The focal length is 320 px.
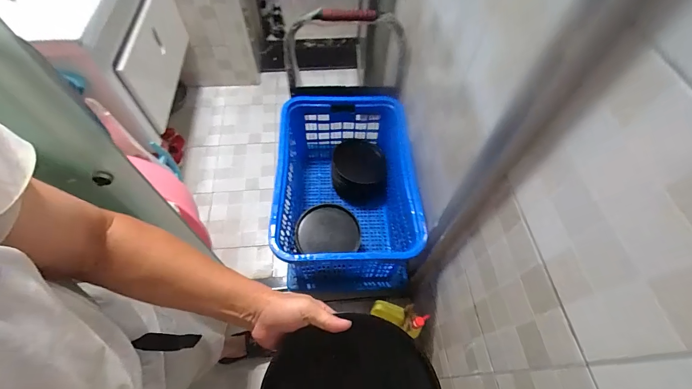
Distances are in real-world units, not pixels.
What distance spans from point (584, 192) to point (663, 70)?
16.7 centimetres

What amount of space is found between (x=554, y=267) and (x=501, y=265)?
0.152 meters

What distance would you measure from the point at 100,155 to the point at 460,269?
80.5cm

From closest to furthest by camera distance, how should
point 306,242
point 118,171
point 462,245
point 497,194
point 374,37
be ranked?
1. point 118,171
2. point 497,194
3. point 462,245
4. point 306,242
5. point 374,37

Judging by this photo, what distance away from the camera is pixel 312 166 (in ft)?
4.599

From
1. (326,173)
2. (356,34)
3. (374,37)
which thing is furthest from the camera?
(356,34)

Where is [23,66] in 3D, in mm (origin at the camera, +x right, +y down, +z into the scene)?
(-357, -142, 353)

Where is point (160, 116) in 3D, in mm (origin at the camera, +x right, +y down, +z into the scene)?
(-962, -404, 1660)

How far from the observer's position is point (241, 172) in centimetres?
155.2

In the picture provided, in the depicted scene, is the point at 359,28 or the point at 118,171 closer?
the point at 118,171

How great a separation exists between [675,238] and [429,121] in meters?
0.986

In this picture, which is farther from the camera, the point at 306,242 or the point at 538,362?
the point at 306,242

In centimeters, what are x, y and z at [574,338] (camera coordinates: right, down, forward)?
(32.9, 20.7, 46.0)

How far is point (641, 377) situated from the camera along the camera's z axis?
37.1 cm

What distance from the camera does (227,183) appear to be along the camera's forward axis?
1518mm

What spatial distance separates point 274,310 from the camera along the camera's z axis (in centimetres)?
42.1

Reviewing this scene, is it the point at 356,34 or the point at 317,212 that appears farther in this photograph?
the point at 356,34

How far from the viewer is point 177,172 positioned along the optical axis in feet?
4.287

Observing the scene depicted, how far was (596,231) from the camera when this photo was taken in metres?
0.426

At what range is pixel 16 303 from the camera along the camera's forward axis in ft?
0.741

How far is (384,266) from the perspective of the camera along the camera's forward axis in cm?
110.8

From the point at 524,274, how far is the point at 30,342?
638mm

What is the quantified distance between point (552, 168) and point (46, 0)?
165.9 cm
